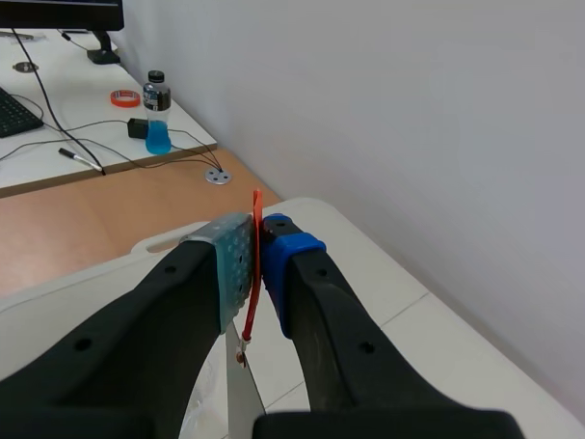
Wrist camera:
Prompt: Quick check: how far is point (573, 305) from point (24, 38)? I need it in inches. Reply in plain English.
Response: Point (573, 305) and point (24, 38) sit about 75.1 inches from each other.

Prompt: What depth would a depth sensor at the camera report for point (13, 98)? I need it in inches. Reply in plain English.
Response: The estimated depth of point (13, 98) from the camera is 43.0 inches.

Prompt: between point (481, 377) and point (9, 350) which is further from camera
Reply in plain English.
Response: Looking at point (481, 377) and point (9, 350), the one further back is point (481, 377).

